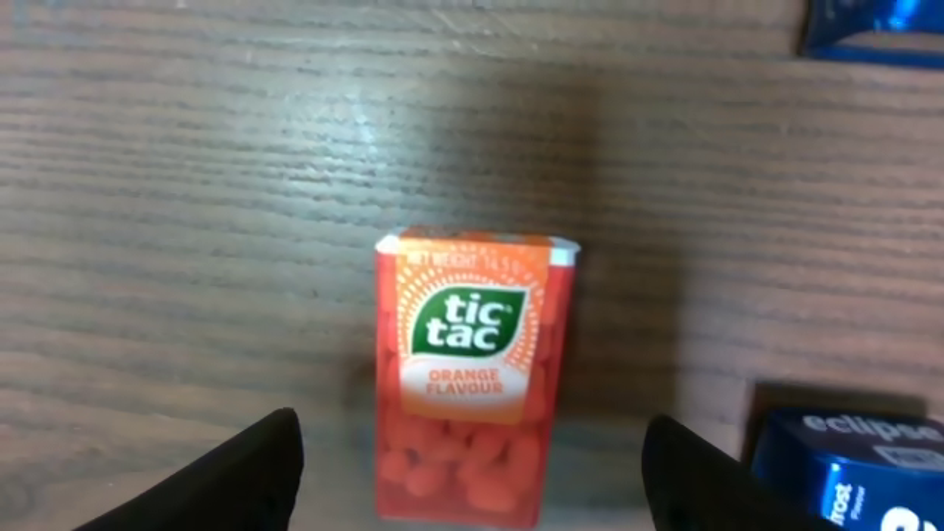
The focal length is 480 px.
- the blue packet at [850, 22] side-to-side offset relative to the gripper: Right 7 cm.
- the blue pack at [850, 465] side-to-side offset relative to the gripper: Right 7 cm.
- fingertips → the orange candy box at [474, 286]: 3 cm.
- end effector to the blue packet at [850, 22] axial: 3 cm.
